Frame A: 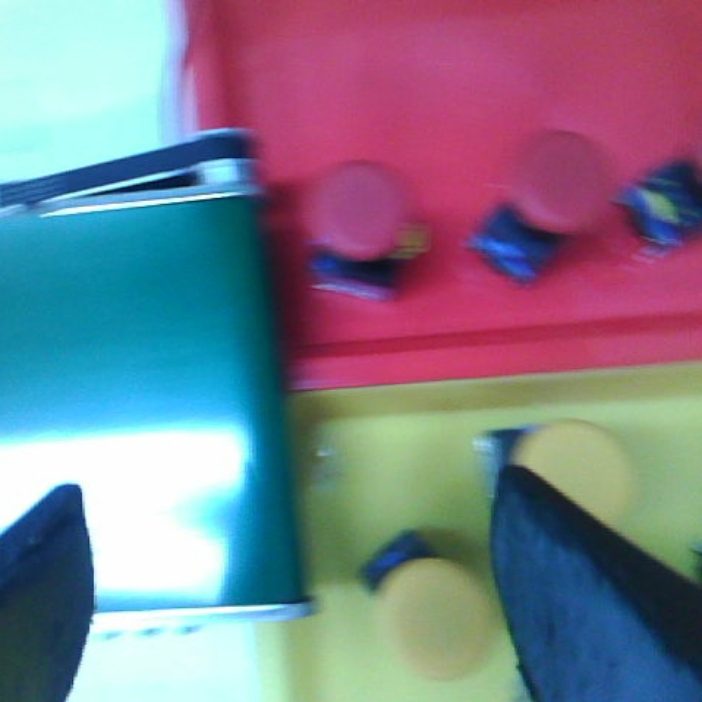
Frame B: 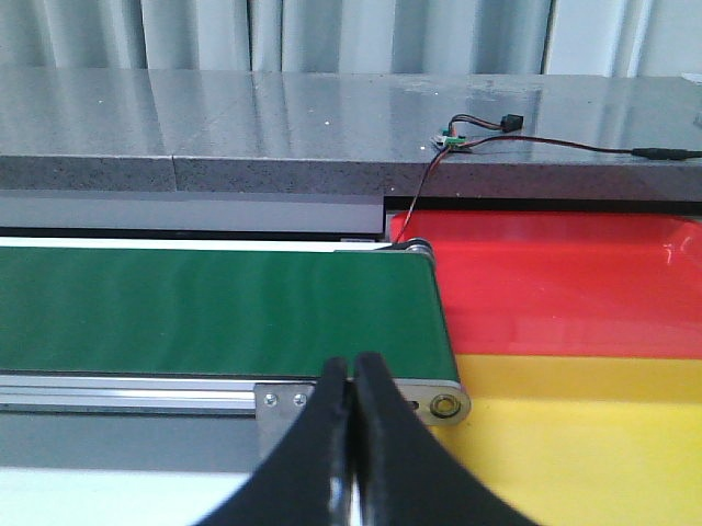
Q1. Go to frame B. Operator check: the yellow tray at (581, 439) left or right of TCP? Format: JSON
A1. {"result": "right"}

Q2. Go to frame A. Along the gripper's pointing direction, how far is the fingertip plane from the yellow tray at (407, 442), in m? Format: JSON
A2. {"result_m": 0.186}

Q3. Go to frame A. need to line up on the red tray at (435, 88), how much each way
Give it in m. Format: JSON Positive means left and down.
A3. {"left_m": -0.073, "down_m": -0.060}

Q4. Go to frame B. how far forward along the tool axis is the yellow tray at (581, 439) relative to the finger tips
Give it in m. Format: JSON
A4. {"result_m": 0.175}

